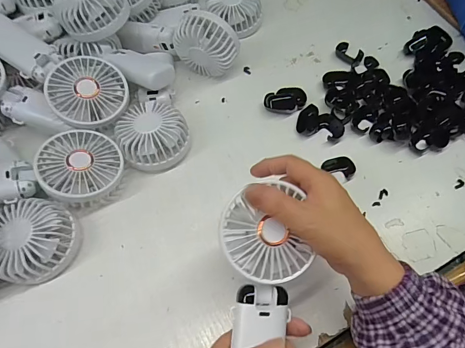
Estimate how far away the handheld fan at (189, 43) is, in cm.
49.1
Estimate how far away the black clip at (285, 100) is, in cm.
48.7
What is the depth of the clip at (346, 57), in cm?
53.4
